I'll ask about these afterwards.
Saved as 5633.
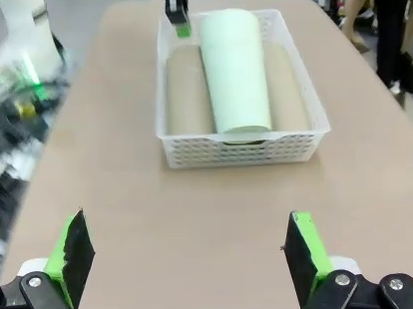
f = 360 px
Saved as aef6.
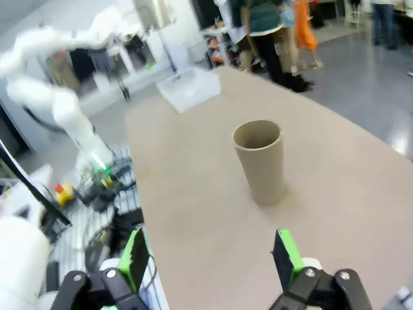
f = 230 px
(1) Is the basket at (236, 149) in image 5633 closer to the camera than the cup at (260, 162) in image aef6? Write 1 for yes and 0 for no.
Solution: 0
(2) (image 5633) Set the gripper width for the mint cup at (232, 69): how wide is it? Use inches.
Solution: around 2.9 in
